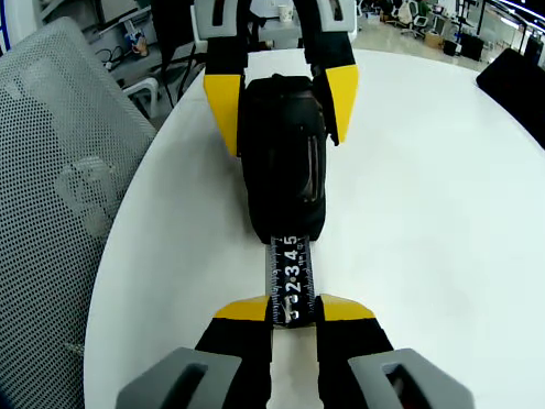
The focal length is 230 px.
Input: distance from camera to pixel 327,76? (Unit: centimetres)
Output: It's about 11.2 centimetres away.
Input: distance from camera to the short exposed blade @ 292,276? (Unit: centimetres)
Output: 12.9 centimetres or so.
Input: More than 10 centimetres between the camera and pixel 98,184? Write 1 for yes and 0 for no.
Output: 1
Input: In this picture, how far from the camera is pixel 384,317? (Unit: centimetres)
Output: Somewhere near 11.4 centimetres.
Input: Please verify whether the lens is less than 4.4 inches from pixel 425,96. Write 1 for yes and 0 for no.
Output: 0
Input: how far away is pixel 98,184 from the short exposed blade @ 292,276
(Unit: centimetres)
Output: About 19.8 centimetres apart.
